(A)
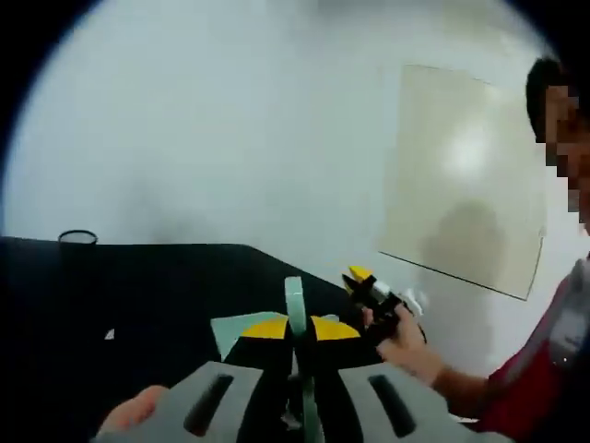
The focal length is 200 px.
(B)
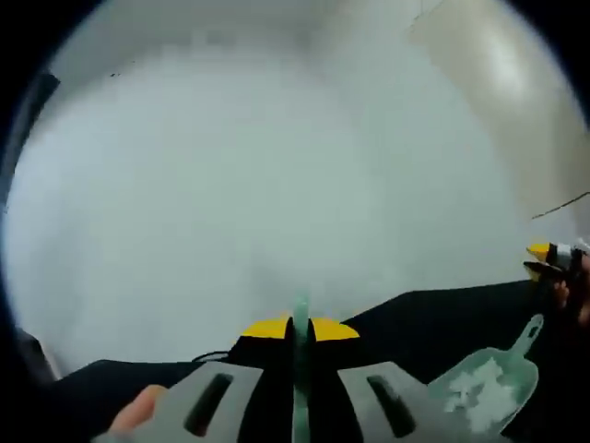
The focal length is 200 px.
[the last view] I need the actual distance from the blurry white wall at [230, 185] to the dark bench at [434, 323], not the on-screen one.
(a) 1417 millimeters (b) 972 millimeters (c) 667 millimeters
(c) 667 millimeters
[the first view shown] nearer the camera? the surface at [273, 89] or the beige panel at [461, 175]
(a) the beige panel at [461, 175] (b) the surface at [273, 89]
(a) the beige panel at [461, 175]
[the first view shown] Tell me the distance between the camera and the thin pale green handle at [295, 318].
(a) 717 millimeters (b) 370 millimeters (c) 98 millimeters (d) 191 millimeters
(c) 98 millimeters
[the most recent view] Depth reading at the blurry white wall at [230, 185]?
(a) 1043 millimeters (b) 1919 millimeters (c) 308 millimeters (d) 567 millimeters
(d) 567 millimeters
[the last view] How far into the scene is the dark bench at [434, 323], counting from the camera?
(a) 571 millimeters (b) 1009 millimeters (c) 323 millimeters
(c) 323 millimeters
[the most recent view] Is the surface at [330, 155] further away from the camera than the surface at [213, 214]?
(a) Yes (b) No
(a) Yes
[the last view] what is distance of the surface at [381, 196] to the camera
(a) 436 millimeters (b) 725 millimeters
(b) 725 millimeters
